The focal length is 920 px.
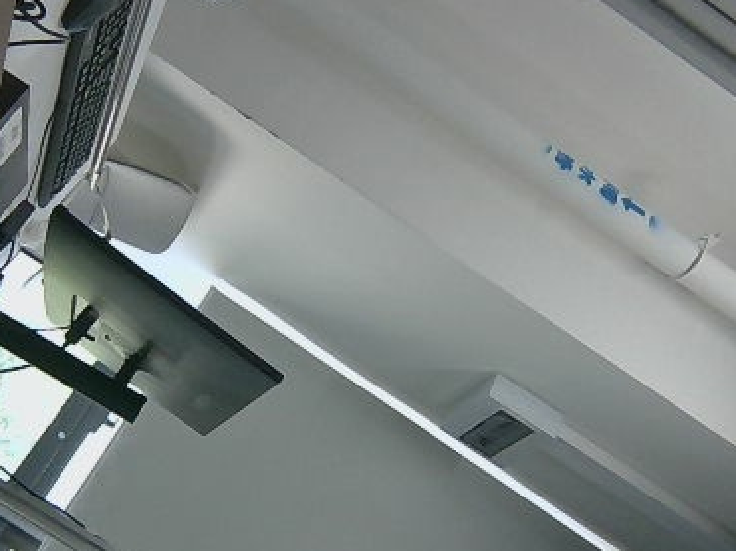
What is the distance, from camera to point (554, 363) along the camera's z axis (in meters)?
2.591

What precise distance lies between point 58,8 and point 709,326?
2155mm

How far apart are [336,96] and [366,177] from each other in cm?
25.2

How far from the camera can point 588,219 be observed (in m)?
2.619

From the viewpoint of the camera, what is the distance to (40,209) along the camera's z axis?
1.481 m

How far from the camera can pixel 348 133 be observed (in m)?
2.475

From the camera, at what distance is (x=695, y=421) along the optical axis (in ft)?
8.350

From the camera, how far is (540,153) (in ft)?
8.306

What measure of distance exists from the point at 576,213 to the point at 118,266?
6.084 feet

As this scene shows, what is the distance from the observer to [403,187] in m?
2.473

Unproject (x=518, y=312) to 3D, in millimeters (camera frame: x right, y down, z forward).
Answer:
(401, 99, 2502)

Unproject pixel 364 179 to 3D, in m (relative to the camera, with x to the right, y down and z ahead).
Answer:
(-0.012, -0.251, 2.432)

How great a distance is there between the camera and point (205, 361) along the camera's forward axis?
3.574ft

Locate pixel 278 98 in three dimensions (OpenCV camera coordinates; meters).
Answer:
(-0.235, -0.465, 2.432)

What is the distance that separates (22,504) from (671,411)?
1.821 metres

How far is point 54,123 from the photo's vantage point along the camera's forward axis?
1.289 meters

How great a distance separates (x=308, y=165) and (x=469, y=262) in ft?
1.612
